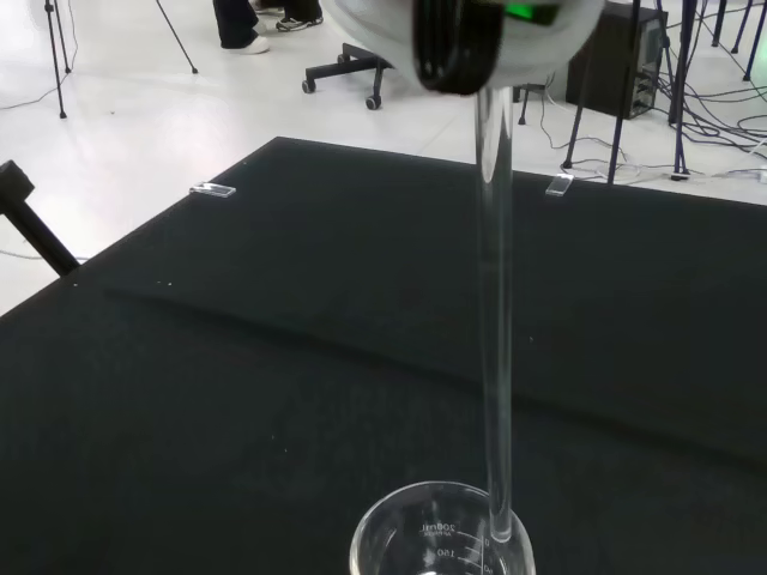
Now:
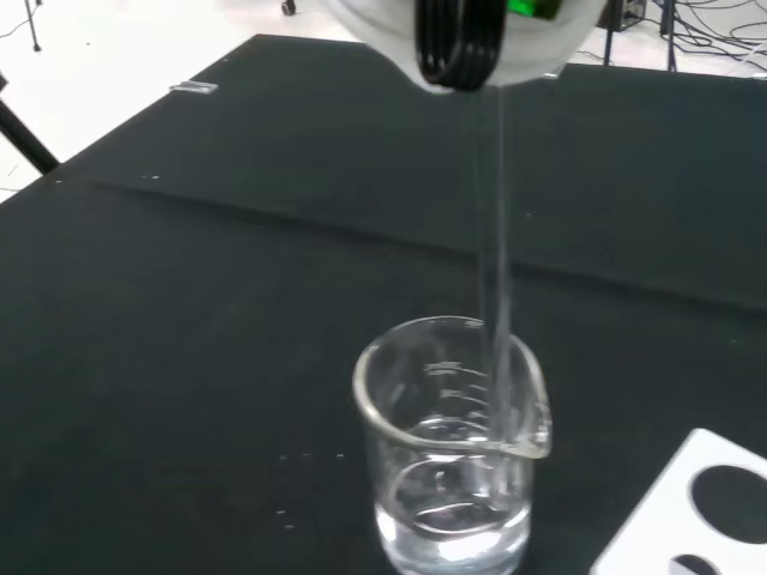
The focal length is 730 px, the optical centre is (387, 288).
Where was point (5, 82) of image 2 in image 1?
[30, 186]
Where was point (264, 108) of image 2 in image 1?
[278, 214]
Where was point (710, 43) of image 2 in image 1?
[717, 133]
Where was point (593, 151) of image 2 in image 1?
[596, 274]
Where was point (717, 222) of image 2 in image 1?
[716, 357]
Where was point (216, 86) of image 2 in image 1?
[234, 190]
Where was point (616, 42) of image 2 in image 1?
[625, 130]
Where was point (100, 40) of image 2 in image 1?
[125, 111]
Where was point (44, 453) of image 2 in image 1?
out of view
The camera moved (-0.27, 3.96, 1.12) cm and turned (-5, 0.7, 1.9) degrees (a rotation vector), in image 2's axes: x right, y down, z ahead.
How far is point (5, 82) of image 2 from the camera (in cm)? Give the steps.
Same point in image 1: (30, 186)
Lens distortion: small
With the camera's turn undone = (30, 186) rotated by (5, -0.7, -1.9) degrees = (9, 132)
Disparity in y = 132 - 82 = 50 px
Pixels from centre = 132 - 288 = -156 px
Depth = (focal length · move down - pixels from centre · move ahead) / disparity = (730 · 3.96 - (-156) · 1.12) / 50 = (2890.8 - (-174.72)) / 50 = 3065.52 / 50 = 61.3 cm
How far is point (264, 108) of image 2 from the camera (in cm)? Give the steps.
Same point in image 1: (278, 214)
Lens distortion: small
With the camera's turn undone = (278, 214) rotated by (5, -0.7, -1.9) degrees = (264, 153)
Disparity in y = 153 - 108 = 45 px
Pixels from centre = 153 - 288 = -135 px
Depth = (focal length · move down - pixels from centre · move ahead) / disparity = (730 · 3.96 - (-135) · 1.12) / 45 = (2890.8 - (-151.2)) / 45 = 3042 / 45 = 67.6 cm
